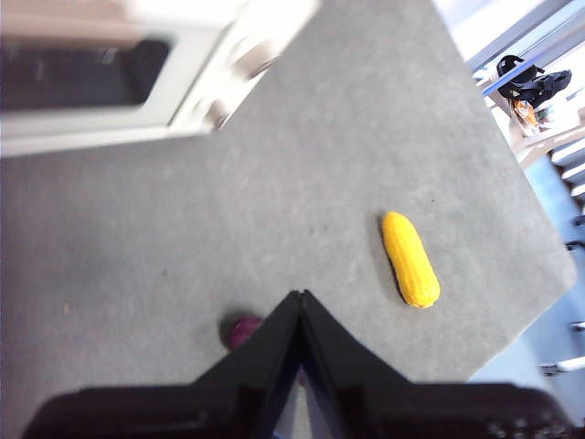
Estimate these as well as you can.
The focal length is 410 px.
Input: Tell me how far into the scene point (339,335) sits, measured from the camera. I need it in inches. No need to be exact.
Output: 4 inches
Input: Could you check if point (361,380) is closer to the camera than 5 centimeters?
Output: no
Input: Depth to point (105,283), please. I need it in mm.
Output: 354 millimeters
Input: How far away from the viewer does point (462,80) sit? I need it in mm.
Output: 912 millimeters
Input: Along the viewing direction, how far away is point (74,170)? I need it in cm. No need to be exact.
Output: 37 centimeters
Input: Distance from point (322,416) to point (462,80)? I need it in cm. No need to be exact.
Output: 96 centimeters
